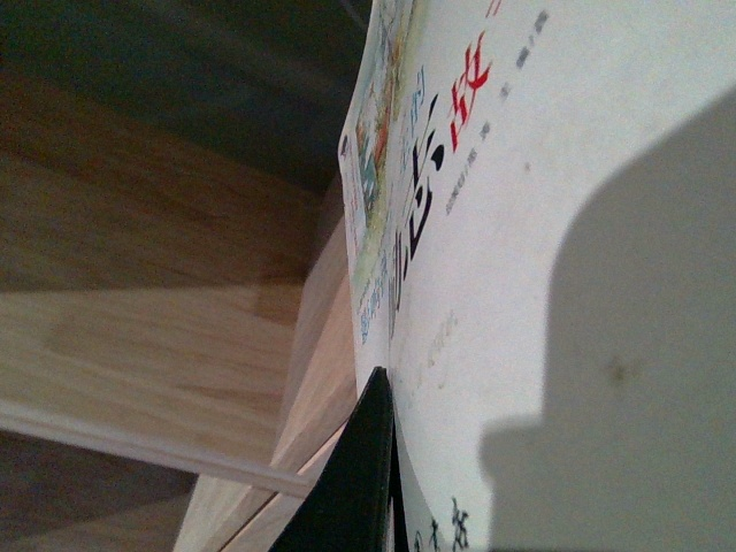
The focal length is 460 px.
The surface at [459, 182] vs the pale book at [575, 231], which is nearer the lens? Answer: The pale book at [575, 231]
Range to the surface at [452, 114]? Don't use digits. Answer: Eight centimetres
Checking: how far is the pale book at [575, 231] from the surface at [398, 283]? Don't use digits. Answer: Five centimetres
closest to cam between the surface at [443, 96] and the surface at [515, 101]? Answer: The surface at [515, 101]
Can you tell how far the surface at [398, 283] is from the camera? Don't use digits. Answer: Ten centimetres
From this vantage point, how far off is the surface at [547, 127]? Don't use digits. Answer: Six centimetres
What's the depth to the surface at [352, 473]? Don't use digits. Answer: Seven centimetres
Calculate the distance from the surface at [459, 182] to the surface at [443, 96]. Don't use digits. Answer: Two centimetres
